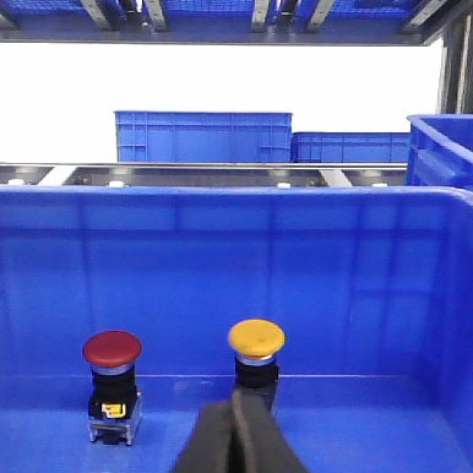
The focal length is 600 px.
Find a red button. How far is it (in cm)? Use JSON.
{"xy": [112, 349], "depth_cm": 40.3}
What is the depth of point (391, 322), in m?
0.482
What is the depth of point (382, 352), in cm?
49.3
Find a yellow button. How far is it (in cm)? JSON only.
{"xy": [256, 337], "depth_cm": 40.8}
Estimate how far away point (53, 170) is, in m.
1.070
